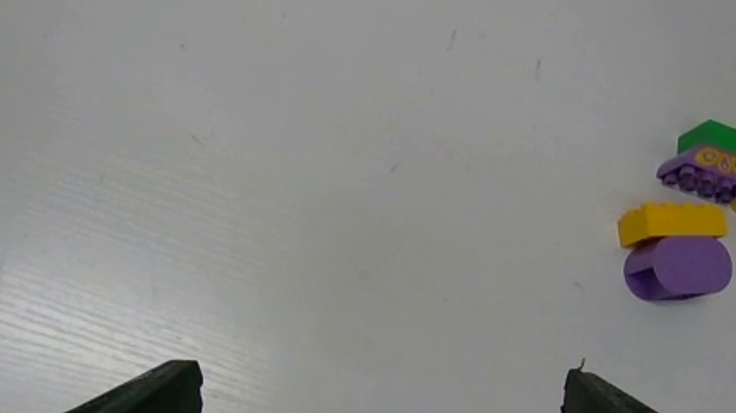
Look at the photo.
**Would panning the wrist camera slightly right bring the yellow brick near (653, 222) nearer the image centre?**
Yes.

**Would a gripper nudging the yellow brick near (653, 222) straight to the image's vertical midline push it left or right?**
Left.

